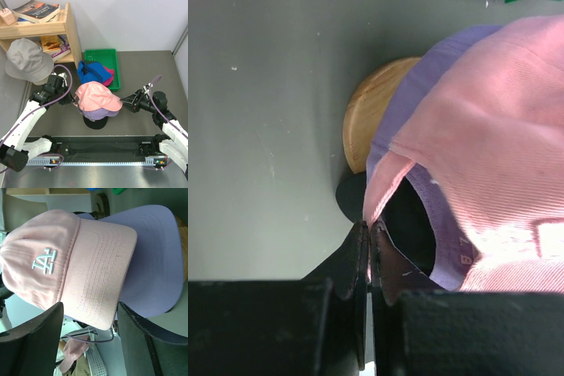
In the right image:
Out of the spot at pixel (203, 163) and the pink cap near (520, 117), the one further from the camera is the spot at pixel (203, 163).
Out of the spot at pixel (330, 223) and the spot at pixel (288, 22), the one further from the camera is the spot at pixel (330, 223).
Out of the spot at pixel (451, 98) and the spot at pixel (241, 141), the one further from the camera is the spot at pixel (241, 141).
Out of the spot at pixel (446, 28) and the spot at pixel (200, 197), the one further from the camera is the spot at pixel (446, 28).
